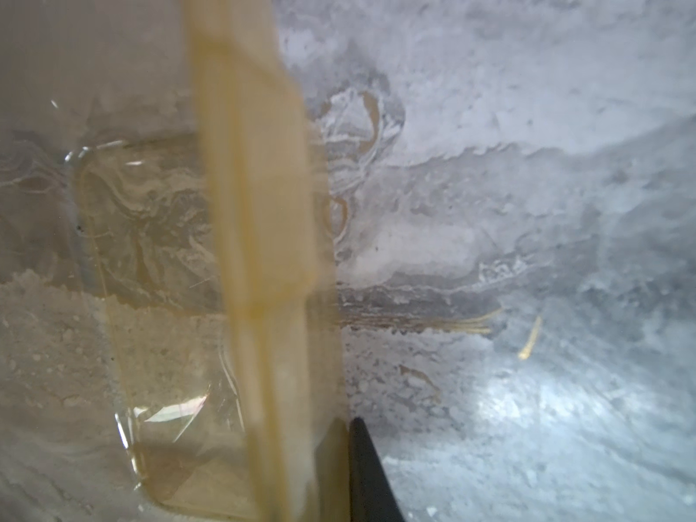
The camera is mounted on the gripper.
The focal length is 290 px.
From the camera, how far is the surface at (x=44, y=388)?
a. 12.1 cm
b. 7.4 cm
a.

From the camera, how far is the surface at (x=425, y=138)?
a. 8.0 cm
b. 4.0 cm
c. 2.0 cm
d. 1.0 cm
a.

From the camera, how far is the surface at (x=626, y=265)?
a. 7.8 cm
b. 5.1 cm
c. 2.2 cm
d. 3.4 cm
a.

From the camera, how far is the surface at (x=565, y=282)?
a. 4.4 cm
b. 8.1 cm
b.

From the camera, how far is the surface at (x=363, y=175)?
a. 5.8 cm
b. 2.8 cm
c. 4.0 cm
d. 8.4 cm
d.

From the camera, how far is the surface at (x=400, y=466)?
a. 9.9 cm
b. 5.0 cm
a.

